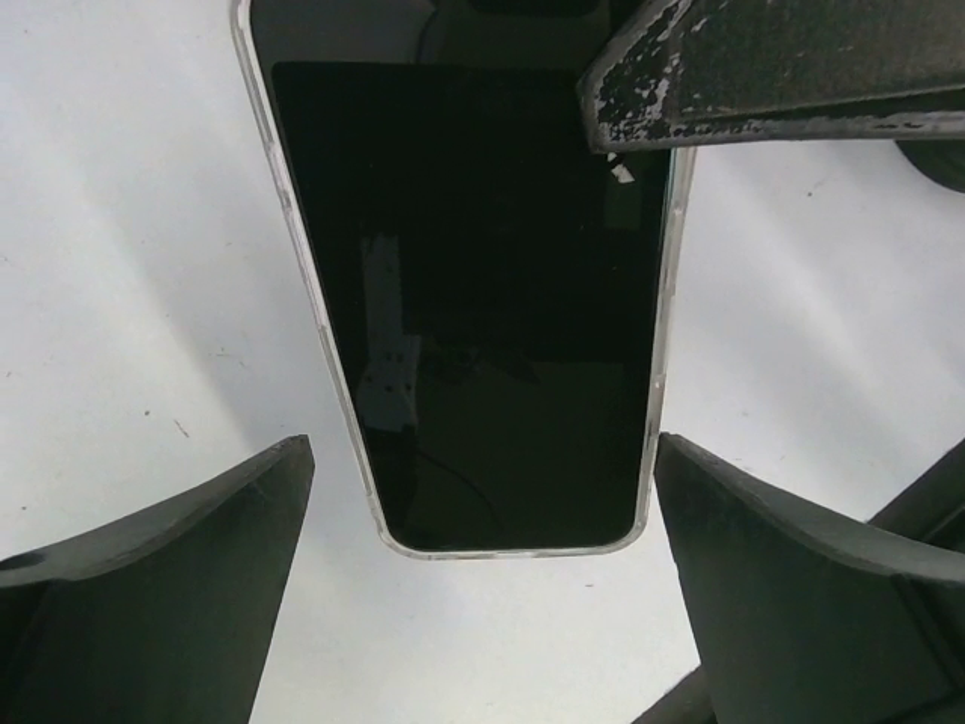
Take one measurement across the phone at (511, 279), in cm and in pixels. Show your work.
Real size ≈ 7.4 cm
Opposite edges: (305, 279), (673, 279)
Size in pixels = 673 - 305 = 368 px
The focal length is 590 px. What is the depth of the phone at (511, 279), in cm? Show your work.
Depth = focal length * real size / size in pixels = 590 * 7.4 / 368 = 11.9 cm
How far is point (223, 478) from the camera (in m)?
0.111
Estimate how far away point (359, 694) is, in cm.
26.9
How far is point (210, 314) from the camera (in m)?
0.282
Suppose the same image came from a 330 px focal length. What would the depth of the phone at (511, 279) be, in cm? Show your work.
Depth = focal length * real size / size in pixels = 330 * 7.4 / 368 = 6.6 cm
